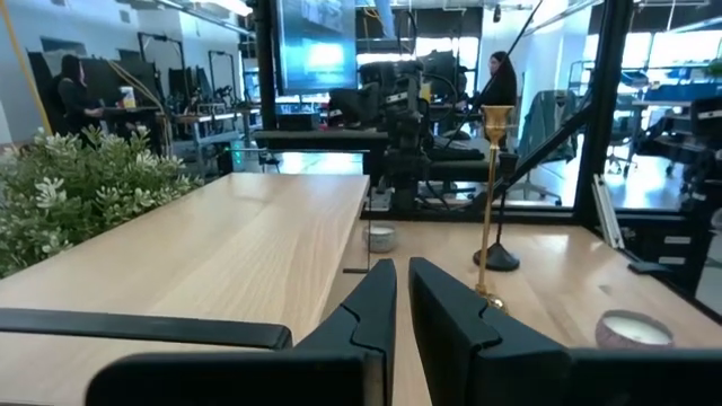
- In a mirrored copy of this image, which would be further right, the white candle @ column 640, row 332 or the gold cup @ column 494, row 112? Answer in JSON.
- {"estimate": "the gold cup"}
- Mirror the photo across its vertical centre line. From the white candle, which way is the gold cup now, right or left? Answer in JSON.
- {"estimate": "right"}
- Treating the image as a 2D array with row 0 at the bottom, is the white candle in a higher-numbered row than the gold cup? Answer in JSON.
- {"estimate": "no"}
